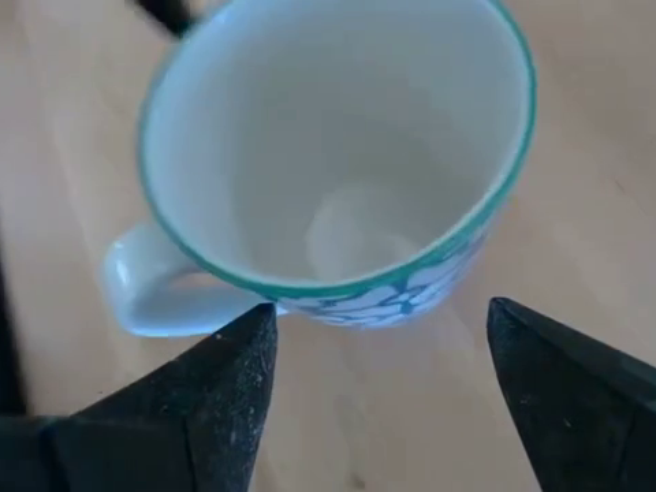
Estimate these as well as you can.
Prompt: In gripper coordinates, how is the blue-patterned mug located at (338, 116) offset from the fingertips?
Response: I'd say 1.2 centimeters left, 4.5 centimeters up and 4.8 centimeters forward.

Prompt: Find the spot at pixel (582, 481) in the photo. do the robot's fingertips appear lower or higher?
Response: The robot's fingertips are higher in the photo.

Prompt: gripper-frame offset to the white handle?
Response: 5.4 centimeters left, 0.3 centimeters up and 0.1 centimeters forward, relative to the hand.

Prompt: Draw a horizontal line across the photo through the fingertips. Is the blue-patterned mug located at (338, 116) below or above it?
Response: In the photo, the blue-patterned mug located at (338, 116) is above the fingertips.

